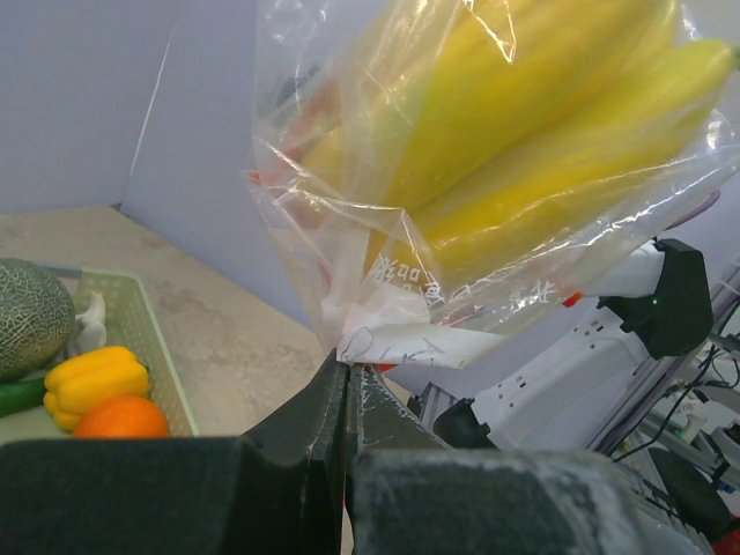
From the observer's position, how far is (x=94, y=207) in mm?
846

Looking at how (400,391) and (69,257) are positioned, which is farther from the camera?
(400,391)

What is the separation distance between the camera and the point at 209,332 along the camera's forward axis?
0.69 m

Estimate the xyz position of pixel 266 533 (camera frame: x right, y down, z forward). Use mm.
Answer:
(-11, 26, 46)

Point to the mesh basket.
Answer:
(156,347)

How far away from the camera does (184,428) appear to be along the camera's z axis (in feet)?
1.38

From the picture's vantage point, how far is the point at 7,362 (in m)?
0.41

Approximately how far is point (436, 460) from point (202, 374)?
0.62m

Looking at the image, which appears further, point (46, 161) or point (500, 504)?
point (46, 161)

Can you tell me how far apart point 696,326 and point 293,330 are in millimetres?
597

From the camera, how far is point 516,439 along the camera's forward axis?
51.1 centimetres

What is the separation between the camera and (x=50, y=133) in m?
0.71

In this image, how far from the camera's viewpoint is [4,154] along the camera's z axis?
65.8cm

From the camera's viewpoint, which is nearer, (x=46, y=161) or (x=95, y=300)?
(x=95, y=300)

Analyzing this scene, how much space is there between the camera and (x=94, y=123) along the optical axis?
77.3 centimetres

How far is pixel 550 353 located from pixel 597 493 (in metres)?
0.52

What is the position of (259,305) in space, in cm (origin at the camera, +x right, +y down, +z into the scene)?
(-21.4, 4.5, 82.7)

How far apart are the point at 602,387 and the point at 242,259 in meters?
0.70
